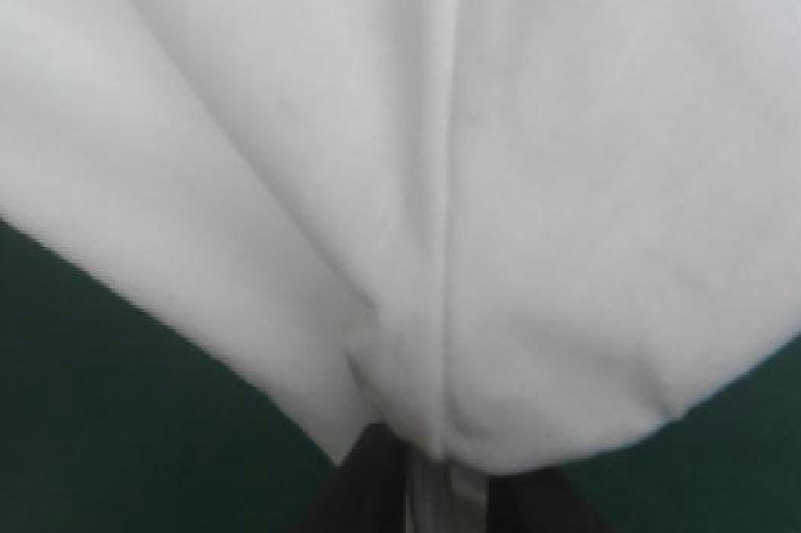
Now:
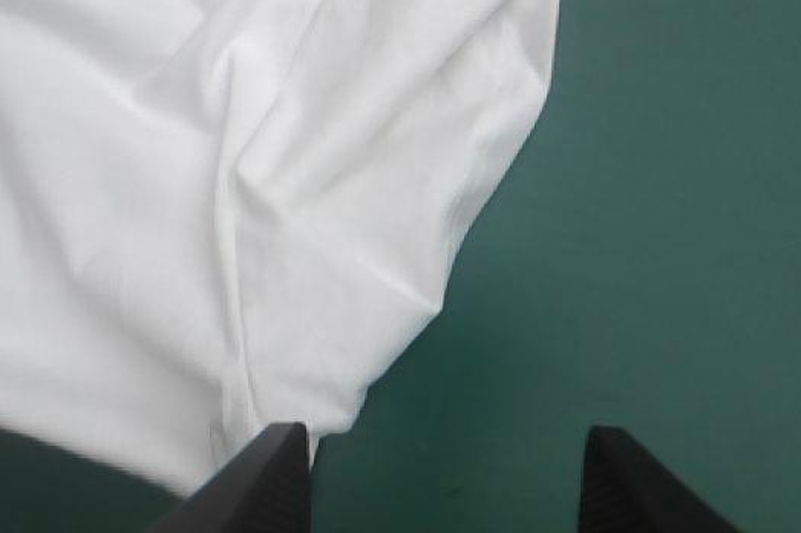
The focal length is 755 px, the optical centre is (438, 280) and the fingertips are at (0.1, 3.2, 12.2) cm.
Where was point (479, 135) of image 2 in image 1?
out of view
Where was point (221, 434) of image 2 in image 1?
[365, 388]
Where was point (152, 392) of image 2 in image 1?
[251, 229]
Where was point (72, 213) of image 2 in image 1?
out of view
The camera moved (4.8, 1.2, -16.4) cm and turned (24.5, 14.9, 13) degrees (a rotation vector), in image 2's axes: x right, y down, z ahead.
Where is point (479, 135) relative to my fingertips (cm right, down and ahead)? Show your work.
Same point in image 1: out of view, so can't triangulate
Estimated depth: about 28.3 cm
Right of the camera = (x - centre x) * depth / focal length = (479 - 438) * 28.3 / 755 = 1.5 cm
Down from the camera = (y - centre y) * depth / focal length = (135 - 280) * 28.3 / 755 = -5.4 cm
Offset = (right, down, depth) - fingertips = (1.5, -5.4, 28.3) - (0.1, 3.2, 12.2) = (1.4, -8.6, 16.1) cm
If I closed now, would that point be between the fingertips? no
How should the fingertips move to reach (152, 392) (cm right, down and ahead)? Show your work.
Same point in image 1: (251, 229)
Lens distortion: small
Without the rotation = (251, 229) rotated by (-24.5, -14.9, -13) degrees = (28, 658)
Shift in y = 658 - 392 = 266 px
Pixels from centre = 658 - 280 = 378 px
Depth = (focal length * move down - pixels from centre * move ahead) / shift = (755 * 1.2 - 378 * (-16.4)) / 266 = (906 - (-6199.2)) / 266 = 7105.2 / 266 = 26.7 cm
Right of the camera = (x - centre x) * depth / focal length = (152 - 438) * 26.7 / 755 = -10.1 cm
Down from the camera = (y - centre y) * depth / focal length = (392 - 280) * 26.7 / 755 = 4.0 cm
Offset = (right, down, depth) - fingertips = (-10.1, 4.0, 26.7) - (0.1, 3.2, 12.2) = (-10.2, 0.8, 14.5) cm
If I closed now, would that point be between the fingertips? no
